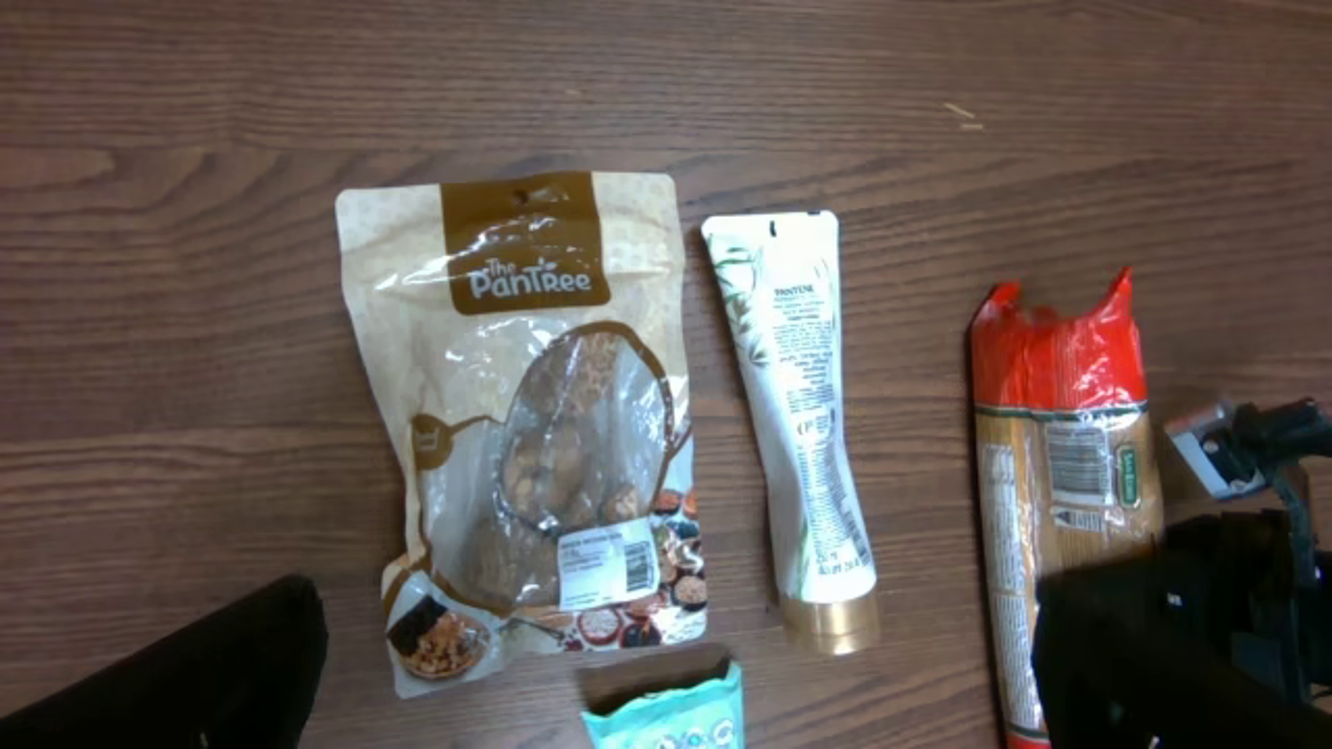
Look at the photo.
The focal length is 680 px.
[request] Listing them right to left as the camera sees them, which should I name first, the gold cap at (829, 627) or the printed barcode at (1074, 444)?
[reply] The printed barcode
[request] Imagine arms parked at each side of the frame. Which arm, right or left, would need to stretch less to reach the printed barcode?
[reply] Right
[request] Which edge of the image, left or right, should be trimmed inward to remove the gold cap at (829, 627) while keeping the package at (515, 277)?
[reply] Right
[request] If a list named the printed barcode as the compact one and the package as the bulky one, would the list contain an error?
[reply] No
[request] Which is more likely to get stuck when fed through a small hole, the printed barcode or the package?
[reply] The package
